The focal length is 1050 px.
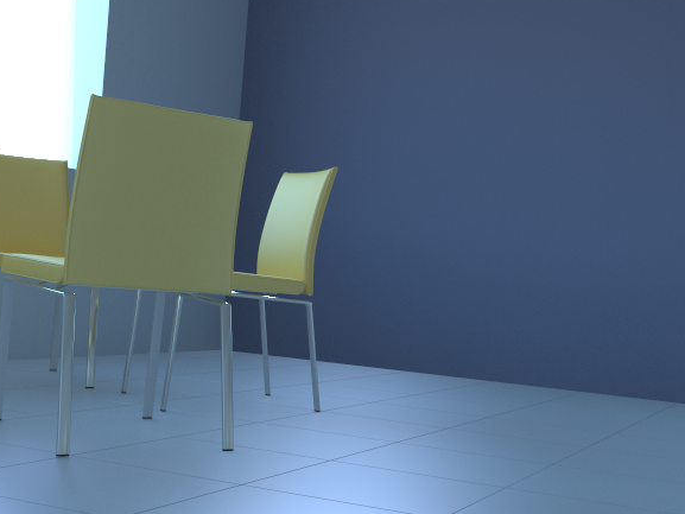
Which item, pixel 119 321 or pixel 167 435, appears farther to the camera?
pixel 119 321

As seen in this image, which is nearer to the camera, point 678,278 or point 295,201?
point 295,201

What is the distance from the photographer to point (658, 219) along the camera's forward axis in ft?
13.6

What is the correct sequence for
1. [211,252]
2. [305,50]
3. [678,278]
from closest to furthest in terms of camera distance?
[211,252], [678,278], [305,50]

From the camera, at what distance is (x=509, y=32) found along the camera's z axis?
447 centimetres

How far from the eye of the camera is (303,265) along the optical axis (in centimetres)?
298

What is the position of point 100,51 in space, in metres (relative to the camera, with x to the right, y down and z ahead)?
(-0.93, -0.79, 4.19)

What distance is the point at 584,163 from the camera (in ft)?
14.1

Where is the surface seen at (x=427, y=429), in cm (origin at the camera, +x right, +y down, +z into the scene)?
(23, 46, 281)

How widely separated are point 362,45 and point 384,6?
7.7 inches

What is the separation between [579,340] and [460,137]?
1018 millimetres

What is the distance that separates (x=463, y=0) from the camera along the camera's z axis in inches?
180

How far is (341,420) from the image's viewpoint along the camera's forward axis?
285 centimetres

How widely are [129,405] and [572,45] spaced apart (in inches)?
97.8

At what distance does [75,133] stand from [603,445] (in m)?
2.48

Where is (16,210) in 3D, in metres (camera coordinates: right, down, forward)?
(-1.04, -0.14, 3.45)

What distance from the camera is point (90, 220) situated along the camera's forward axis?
2.12m

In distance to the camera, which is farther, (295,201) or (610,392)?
(610,392)

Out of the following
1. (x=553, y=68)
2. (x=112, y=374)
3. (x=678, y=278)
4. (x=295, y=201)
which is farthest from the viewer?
(x=553, y=68)

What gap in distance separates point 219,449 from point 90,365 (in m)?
1.02

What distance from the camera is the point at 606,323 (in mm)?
4220

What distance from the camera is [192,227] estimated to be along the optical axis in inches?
87.4

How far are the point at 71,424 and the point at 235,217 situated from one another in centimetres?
64
